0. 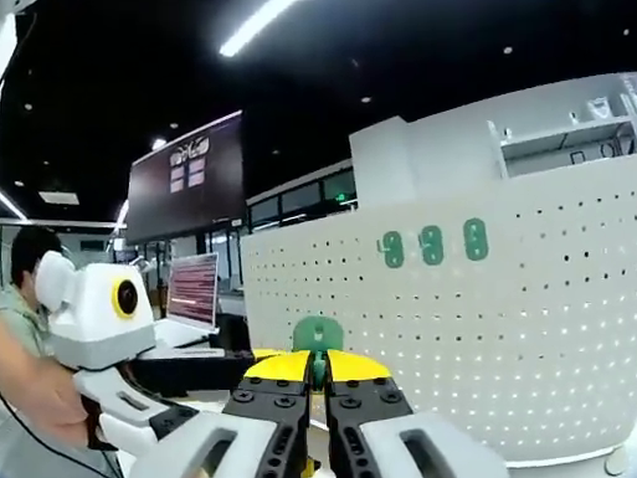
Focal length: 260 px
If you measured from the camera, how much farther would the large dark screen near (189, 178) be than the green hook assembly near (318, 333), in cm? 62.6
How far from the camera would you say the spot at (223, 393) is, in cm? 15.6
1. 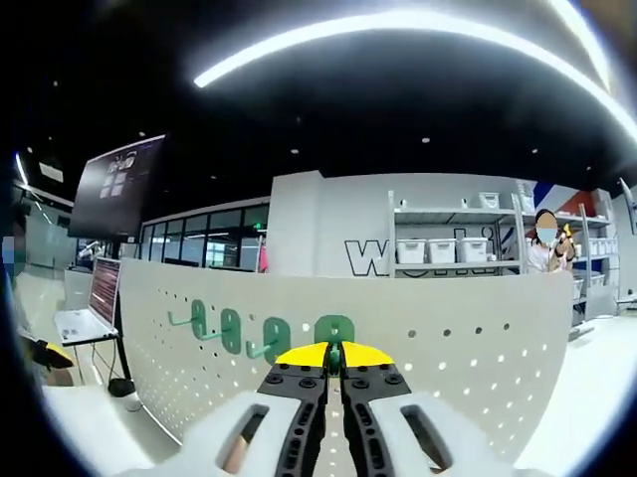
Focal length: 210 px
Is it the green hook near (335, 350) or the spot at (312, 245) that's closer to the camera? green hook near (335, 350)
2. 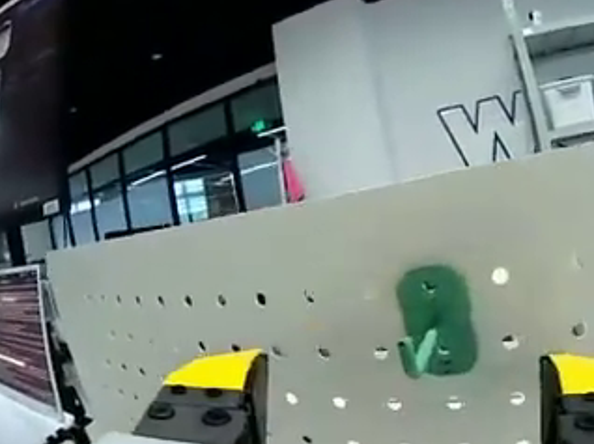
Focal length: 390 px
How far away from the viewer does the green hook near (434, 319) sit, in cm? 13.5
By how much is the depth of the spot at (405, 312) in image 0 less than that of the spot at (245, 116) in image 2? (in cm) 342.7
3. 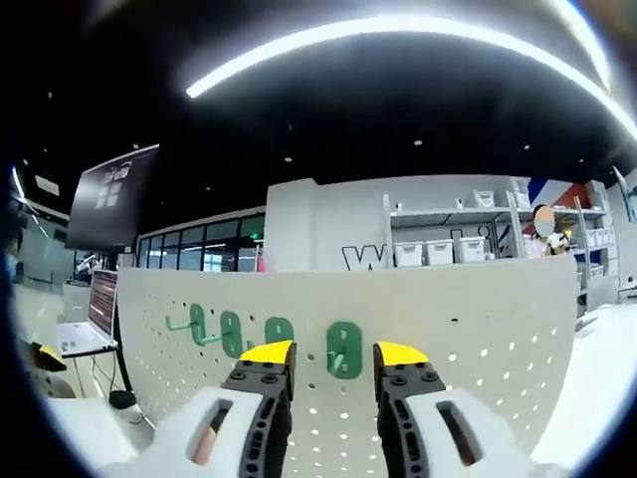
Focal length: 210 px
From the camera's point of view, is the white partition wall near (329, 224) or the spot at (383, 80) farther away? white partition wall near (329, 224)
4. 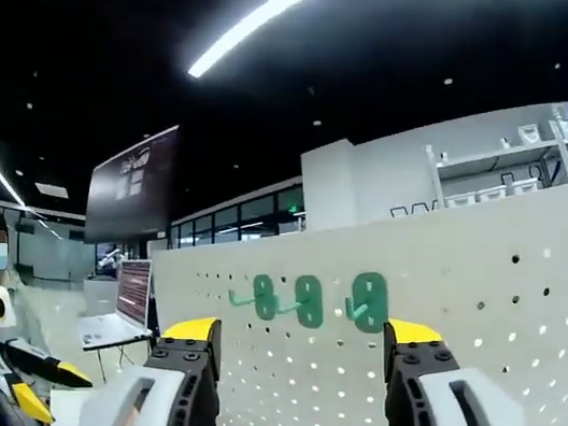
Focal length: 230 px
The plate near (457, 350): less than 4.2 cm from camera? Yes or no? No.
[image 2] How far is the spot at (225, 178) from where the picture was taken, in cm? 396.4
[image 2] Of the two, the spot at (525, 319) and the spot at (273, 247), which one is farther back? spot at (273, 247)
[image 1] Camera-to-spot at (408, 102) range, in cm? 162.8
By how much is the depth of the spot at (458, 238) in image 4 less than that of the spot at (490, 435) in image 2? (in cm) 2.1
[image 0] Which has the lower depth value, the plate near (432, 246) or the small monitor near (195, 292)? plate
